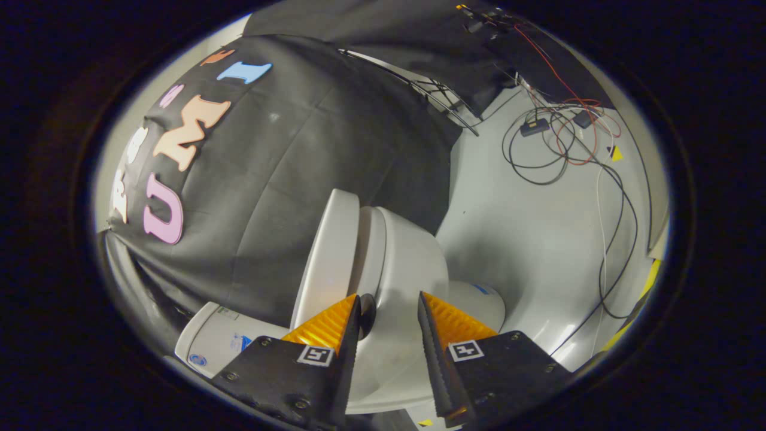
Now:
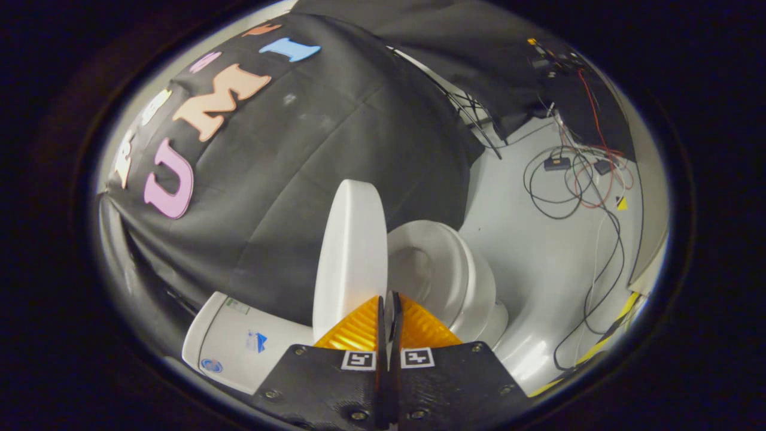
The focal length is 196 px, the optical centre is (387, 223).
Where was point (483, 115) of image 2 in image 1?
[453, 96]
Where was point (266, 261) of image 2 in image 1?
[256, 273]
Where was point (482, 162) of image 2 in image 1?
[460, 144]
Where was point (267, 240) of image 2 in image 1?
[252, 253]
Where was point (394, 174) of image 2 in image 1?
[359, 170]
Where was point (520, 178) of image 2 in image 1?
[499, 150]
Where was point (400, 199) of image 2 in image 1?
[369, 196]
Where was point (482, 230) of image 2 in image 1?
[467, 212]
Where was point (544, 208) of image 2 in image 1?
[529, 176]
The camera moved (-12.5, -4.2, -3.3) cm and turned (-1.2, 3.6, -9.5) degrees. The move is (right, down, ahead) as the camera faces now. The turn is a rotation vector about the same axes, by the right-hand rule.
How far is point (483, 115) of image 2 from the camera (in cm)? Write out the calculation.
Same point in image 1: (453, 96)
Lens distortion: too large to triangulate
Depth by eye ~ 93.9 cm
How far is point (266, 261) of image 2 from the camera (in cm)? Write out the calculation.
Same point in image 1: (256, 273)
Lens distortion: too large to triangulate
Depth by eye ~ 62.1 cm
